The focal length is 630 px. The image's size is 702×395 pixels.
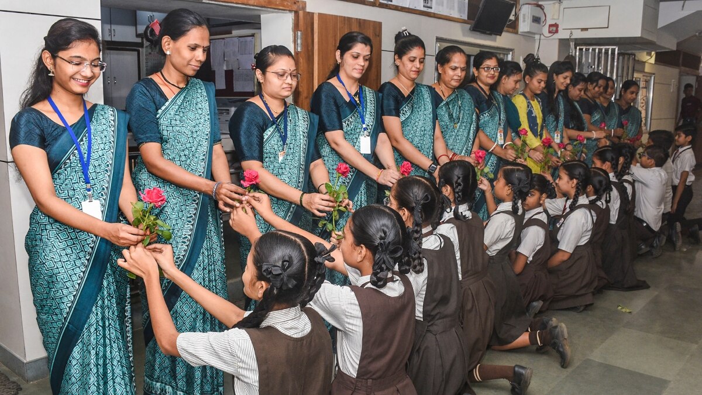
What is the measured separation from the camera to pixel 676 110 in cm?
1237

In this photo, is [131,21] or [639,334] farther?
[131,21]

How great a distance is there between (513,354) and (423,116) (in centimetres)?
150

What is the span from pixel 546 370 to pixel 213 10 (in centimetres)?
283

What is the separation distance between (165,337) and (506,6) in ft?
17.3

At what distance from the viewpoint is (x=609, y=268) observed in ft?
15.8

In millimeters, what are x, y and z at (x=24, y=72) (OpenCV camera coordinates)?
(-1451, -557, 2814)

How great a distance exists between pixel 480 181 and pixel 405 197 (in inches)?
51.2

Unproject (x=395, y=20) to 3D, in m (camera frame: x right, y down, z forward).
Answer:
(0.34, -1.38, 4.93)

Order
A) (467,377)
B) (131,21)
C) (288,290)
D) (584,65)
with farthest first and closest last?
(584,65) → (131,21) → (467,377) → (288,290)

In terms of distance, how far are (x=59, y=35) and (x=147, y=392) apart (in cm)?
146

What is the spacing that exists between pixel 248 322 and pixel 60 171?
989 mm

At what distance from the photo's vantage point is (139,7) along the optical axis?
4086 millimetres

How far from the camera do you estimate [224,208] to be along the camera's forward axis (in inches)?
98.1

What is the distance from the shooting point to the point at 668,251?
598 cm

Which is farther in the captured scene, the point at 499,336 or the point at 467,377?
the point at 499,336

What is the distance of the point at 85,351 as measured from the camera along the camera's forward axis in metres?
2.29

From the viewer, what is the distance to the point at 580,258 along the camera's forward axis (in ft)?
14.0

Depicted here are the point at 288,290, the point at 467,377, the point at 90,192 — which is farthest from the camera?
the point at 467,377

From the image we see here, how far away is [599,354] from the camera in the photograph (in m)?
3.54

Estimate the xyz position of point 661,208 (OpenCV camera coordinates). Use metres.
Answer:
(2.75, 0.10, 5.61)

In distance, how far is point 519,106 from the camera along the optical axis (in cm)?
498

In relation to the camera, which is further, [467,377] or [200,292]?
[467,377]
